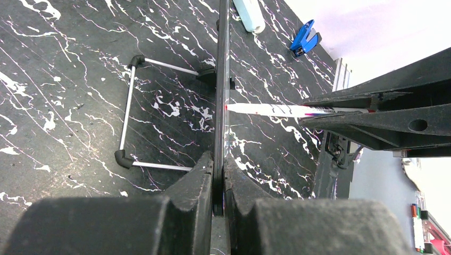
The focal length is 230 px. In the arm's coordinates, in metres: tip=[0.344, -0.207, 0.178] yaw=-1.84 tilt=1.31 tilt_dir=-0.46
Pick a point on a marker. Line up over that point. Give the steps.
Marker: pixel (260, 109)
Going straight down, the gripper lands at: (138, 186)
Offset right in the image ≈ 0.043 m
Offset up in the image ≈ 0.047 m
Image right, in the arm's axes = (cos(yaw), sin(yaw)) = (cos(-1.84), sin(-1.84)) = (-0.266, -0.964)
Image up, in the arm's axes = (-sin(yaw), cos(yaw)) = (0.964, -0.266)
Move = offset right × image right + offset up × image up = 0.043 × (-0.266, -0.964) + 0.047 × (0.964, -0.266) = (0.034, -0.054) m
Target = tip + move = (0.344, -0.207) + (0.034, -0.054) = (0.378, -0.261) m
Length of the move = √(0.034² + (-0.054)²) = 0.064 m
Lined up already (within 0.02 m)? 0.064 ≥ 0.02, so no
